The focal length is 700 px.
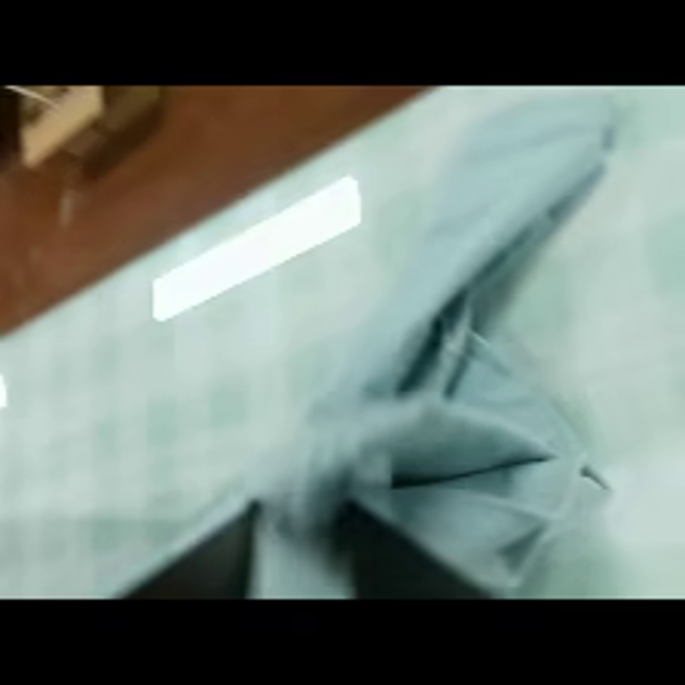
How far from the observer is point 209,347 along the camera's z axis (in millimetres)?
529

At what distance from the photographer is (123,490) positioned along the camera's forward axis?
0.570m

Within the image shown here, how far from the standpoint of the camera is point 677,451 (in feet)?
1.016

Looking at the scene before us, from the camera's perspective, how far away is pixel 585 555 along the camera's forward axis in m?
0.327

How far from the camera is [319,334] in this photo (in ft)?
1.506

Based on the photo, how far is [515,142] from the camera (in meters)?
0.378

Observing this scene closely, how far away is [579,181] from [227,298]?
26.5 cm

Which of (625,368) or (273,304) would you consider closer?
(625,368)

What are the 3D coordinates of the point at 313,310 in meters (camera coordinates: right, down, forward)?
(0.011, -0.048, 0.467)

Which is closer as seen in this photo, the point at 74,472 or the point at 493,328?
the point at 493,328

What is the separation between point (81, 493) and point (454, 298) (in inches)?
15.43

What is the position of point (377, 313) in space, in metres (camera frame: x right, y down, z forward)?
(0.049, -0.042, 0.430)

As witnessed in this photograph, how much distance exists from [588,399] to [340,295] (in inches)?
6.81

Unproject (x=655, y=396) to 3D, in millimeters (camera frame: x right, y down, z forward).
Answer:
(163, 6, 319)

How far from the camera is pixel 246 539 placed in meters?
0.164

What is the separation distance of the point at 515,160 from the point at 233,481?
27.2 cm

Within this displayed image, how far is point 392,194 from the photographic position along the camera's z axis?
0.438 m

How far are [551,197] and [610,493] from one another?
0.477 feet

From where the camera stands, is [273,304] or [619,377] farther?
[273,304]

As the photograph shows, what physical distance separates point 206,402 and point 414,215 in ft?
0.672

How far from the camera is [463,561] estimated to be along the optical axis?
32.0 centimetres
